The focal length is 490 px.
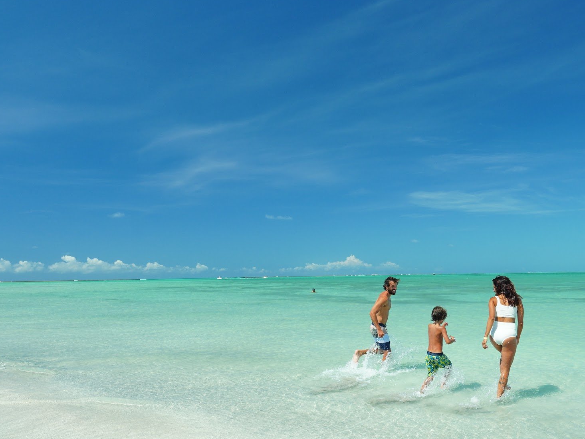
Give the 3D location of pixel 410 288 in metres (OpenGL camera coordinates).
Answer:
(18.32, -10.93, -71.93)

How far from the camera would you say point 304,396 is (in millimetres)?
8722

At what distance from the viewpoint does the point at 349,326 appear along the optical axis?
64.5ft

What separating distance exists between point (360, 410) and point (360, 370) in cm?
285

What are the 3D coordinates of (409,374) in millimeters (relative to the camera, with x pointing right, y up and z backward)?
(2624, -3450, -10139)

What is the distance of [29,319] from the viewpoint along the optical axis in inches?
1035

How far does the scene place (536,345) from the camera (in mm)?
13586

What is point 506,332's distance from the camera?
7.48m

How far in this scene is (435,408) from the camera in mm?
7566

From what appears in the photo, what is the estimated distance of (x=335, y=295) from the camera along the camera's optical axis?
167 ft

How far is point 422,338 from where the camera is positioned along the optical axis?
15.6m

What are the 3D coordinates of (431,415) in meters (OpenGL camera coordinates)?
(2.23, -3.16, -7.23)

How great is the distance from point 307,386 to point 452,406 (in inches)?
119

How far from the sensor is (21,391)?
9.58 metres
